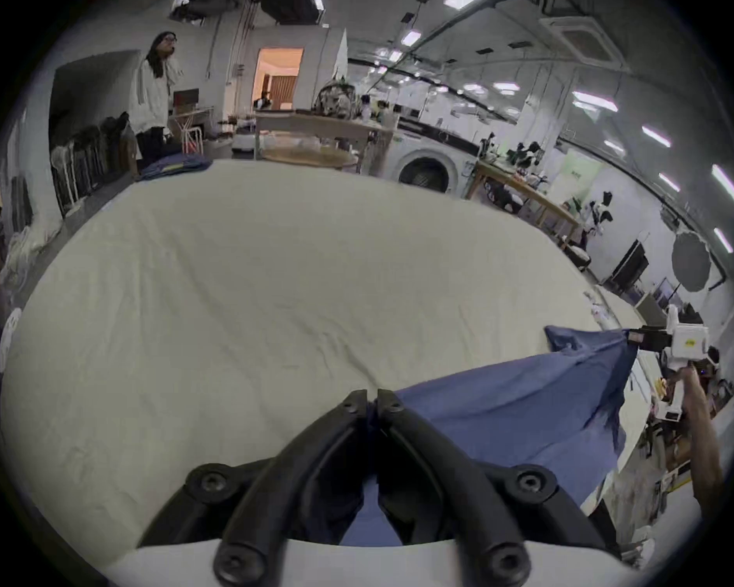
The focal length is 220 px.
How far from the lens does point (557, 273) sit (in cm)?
65.6

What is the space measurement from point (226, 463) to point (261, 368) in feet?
0.372

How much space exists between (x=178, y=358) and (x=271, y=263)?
19.8 cm

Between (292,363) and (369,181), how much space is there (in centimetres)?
71.7

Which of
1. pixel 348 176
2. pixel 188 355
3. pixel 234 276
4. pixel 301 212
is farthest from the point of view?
pixel 348 176

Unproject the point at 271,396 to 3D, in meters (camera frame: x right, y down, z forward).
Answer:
(-0.101, 0.108, 0.204)

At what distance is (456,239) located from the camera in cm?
56.1

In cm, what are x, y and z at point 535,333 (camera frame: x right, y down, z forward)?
(35.7, 8.4, 37.8)

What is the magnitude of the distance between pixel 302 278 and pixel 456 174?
1.391 metres

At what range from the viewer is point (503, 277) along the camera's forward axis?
0.491 metres

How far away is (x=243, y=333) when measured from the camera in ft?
0.791

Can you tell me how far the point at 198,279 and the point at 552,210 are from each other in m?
2.353

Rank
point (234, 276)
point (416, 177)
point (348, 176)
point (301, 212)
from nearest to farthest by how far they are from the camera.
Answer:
point (234, 276), point (301, 212), point (348, 176), point (416, 177)

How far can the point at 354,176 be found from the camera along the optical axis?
0.765 meters

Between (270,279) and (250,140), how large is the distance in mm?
3429

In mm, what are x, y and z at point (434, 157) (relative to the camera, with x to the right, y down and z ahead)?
(419, -849, 1175)

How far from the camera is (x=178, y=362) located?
0.189m

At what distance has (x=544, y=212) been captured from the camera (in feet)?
6.754

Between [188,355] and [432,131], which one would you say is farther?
[432,131]

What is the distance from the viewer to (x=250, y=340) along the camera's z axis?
237mm

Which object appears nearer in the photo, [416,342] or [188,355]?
[188,355]

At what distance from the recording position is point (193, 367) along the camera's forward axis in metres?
0.193

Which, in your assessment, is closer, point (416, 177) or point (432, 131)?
point (432, 131)
